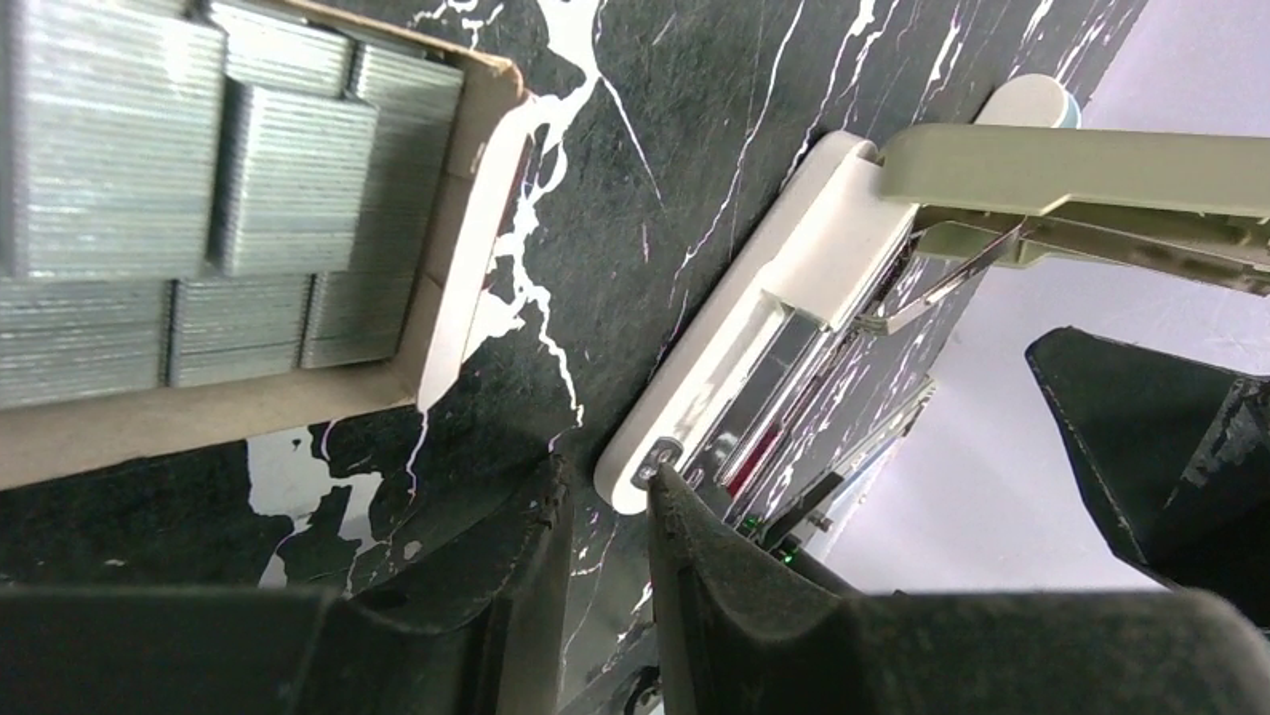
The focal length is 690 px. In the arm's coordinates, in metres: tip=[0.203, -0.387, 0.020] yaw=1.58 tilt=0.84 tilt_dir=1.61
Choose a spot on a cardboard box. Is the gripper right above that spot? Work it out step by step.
Cardboard box: pixel (23, 447)
Going straight down, the gripper lands at: (576, 450)
Offset right in the picture ≈ -0.069 m
Offset up in the picture ≈ 0.079 m
Picture right, in the arm's axes = (cos(yaw), sin(yaw)) = (cos(1.58), sin(1.58)) = (-0.009, 1.000)
Picture up, in the arm's axes = (-sin(yaw), cos(yaw)) = (-1.000, -0.009)
Move = offset right × picture right + offset up × picture up = -0.069 × (-0.009, 1.000) + 0.079 × (-1.000, -0.009) = (-0.078, -0.070) m
Goal = tip + move = (0.203, -0.387) + (-0.078, -0.070) = (0.125, -0.457) m
Length of the move = √((-0.078)² + (-0.070)²) = 0.105 m
Lined up (within 0.02 m)? 0.105 ≥ 0.02, so no
